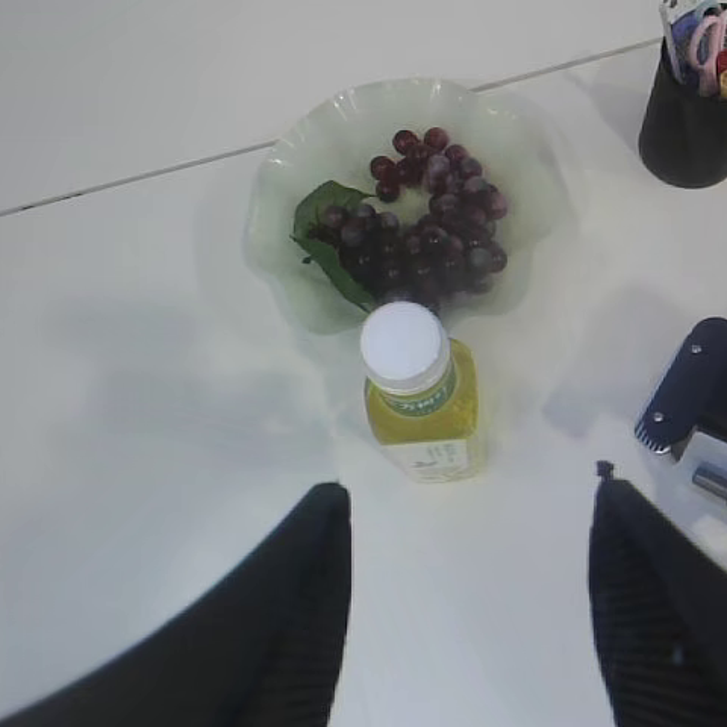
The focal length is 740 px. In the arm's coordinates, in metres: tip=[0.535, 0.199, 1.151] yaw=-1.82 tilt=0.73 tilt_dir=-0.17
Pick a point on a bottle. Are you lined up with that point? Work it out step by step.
Bottle: pixel (421, 379)
Where the gripper would land if it went straight down: (499, 603)
Error right in the image ≈ -0.031 m
Error up in the image ≈ 0.088 m
Image right, in the arm's axes = (cos(yaw), sin(yaw)) = (cos(-1.82), sin(-1.82)) = (-0.247, -0.969)
Image up, in the arm's axes = (-sin(yaw), cos(yaw)) = (0.969, -0.247)
Move = error right × image right + error up × image up = -0.031 × (-0.247, -0.969) + 0.088 × (0.969, -0.247) = (0.093, 0.008) m
New position = tip + move = (0.535, 0.199) + (0.093, 0.008) = (0.628, 0.207) m
Length of the move = √(0.093² + 0.008²) = 0.093 m
Lined up (within 0.02 m)? 0.093 ≥ 0.02, so no
